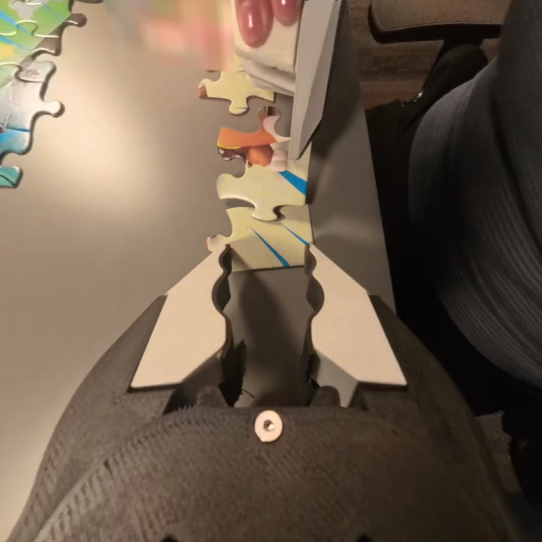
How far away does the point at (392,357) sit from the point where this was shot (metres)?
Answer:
0.069 metres
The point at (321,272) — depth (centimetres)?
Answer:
10.8 centimetres
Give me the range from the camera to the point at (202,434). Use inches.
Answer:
1.9 inches
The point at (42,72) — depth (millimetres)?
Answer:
176 millimetres
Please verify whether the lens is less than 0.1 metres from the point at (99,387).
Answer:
yes
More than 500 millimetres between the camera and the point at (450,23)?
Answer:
no
